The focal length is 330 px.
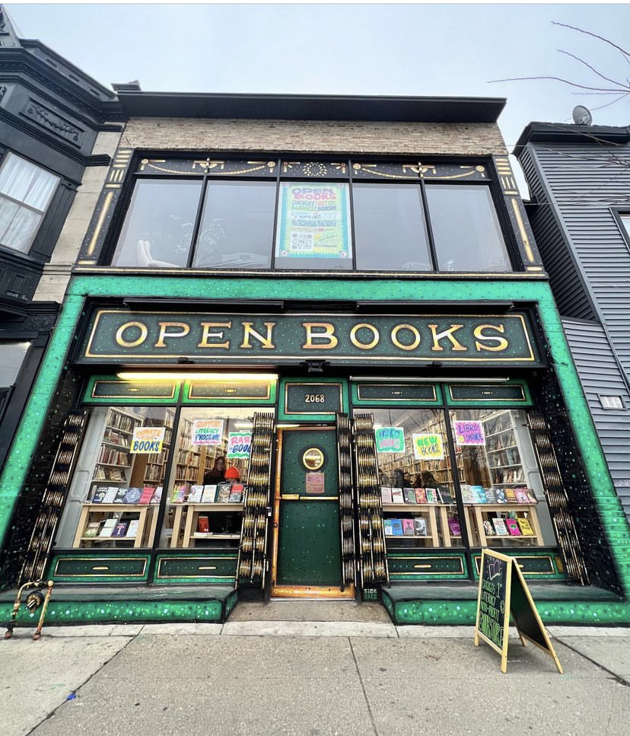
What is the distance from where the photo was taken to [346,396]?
252 inches

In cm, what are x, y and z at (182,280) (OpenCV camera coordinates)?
(-278, -184, 701)

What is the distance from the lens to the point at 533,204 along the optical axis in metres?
9.21

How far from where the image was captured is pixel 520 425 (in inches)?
254

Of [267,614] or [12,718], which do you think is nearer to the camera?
[12,718]

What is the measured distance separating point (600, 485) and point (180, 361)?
25.1ft

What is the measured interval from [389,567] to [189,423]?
14.2 feet

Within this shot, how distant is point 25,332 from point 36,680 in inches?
222

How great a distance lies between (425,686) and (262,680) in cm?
157

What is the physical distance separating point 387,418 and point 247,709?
4496 mm

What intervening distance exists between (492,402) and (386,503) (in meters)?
2.87

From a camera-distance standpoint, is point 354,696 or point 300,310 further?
point 300,310

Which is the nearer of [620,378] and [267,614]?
[267,614]

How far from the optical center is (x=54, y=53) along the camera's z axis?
8.16 m

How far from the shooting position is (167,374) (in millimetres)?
6508

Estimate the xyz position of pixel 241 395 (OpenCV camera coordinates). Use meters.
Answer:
(-1.42, 0.53, 6.45)

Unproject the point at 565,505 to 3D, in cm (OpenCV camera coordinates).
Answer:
(430, 235, 570)

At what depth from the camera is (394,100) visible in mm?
8805

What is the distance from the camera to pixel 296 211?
8.19m

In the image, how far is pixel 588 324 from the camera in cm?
727

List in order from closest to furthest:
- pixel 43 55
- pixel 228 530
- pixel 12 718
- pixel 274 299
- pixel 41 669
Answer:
pixel 12 718 → pixel 41 669 → pixel 228 530 → pixel 274 299 → pixel 43 55

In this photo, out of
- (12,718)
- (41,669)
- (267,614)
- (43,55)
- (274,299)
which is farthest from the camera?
(43,55)

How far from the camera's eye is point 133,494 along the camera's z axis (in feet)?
19.6
